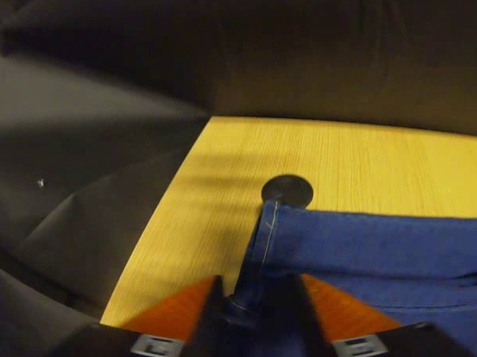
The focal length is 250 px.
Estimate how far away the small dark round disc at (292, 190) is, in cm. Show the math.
Physical span ≈ 5.9 cm
Opposite edges: (263, 185), (313, 195)
Apparent span = √((313 - 263)² + (195 - 185)²) = 51 px
Distance from the camera = focal length × physical span / apparent span = 250 × 5.9 / 51 = 28.9 cm
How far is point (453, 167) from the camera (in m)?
0.277
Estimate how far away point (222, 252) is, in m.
0.237
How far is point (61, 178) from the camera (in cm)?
35.9
